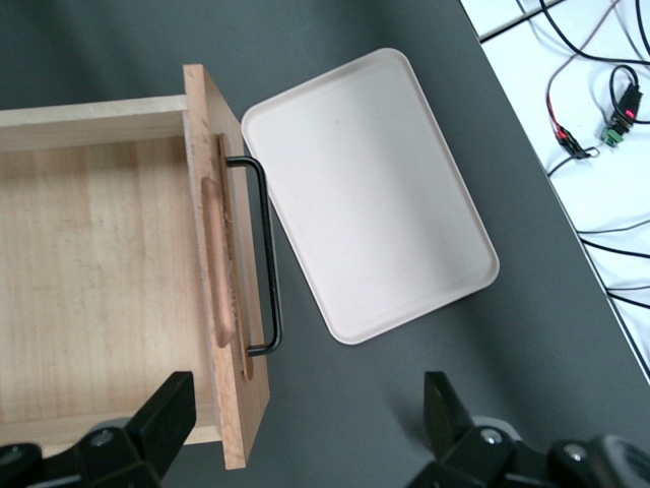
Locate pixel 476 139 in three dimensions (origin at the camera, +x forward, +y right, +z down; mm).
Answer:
(585, 221, -157)

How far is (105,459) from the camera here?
8.9cm

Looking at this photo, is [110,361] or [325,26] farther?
[325,26]

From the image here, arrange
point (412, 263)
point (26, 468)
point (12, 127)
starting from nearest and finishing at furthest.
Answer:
point (26, 468) → point (12, 127) → point (412, 263)

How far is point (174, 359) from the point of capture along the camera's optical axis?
0.39 metres

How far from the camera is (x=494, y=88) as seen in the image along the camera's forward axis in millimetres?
587

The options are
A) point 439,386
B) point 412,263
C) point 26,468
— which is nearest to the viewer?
point 26,468

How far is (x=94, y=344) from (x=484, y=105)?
59.6 cm

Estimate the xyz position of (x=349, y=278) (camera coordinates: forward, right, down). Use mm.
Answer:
(583, 30, 50)

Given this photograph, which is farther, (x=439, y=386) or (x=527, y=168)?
(x=527, y=168)

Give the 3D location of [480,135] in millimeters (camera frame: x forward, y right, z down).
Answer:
(585, 227, -163)

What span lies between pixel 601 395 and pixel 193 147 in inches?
25.81

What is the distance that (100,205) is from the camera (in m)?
0.40

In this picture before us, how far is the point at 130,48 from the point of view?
1.938 ft

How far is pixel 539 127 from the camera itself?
0.59 meters

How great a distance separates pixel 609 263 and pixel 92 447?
27.03 inches

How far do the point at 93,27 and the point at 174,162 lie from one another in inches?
14.86

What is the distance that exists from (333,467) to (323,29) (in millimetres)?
658

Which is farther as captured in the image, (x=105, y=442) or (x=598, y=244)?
(x=598, y=244)

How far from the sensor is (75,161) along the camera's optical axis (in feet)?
1.29

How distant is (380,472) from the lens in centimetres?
58.0

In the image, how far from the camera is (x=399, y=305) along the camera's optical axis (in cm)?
58.2

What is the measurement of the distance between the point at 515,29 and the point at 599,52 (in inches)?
5.19
